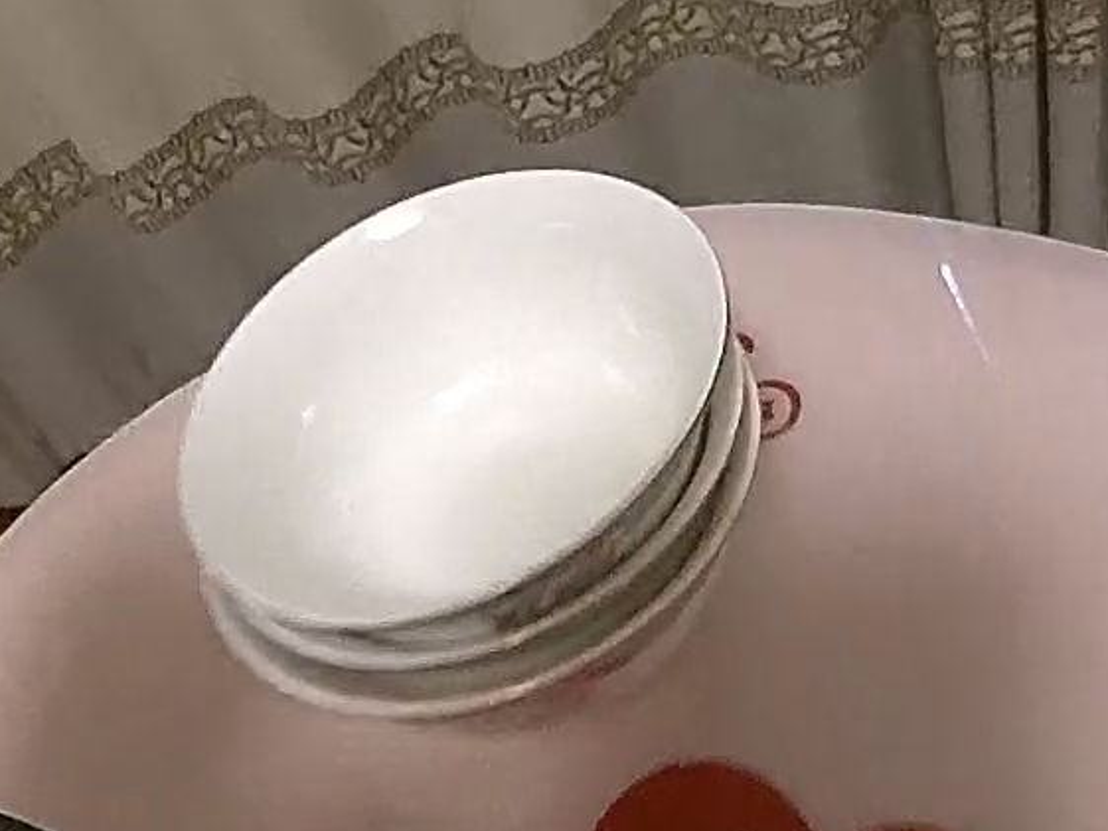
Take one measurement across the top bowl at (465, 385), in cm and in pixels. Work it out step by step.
Physical span ≈ 13.1 cm
Opposite edges: (198, 559), (702, 236)
Span in pixels = sqrt((702 - 198)^2 + (559 - 236)^2) = 599 px
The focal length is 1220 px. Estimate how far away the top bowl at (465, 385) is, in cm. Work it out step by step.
Depth = focal length * physical span / span in pixels = 1220 * 13.1 / 599 = 26.7 cm
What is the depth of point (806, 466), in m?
0.309
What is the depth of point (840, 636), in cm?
27.9
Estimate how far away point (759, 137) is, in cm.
98.2
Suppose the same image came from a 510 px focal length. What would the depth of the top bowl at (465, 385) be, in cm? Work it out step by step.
Depth = focal length * physical span / span in pixels = 510 * 13.1 / 599 = 11.2 cm
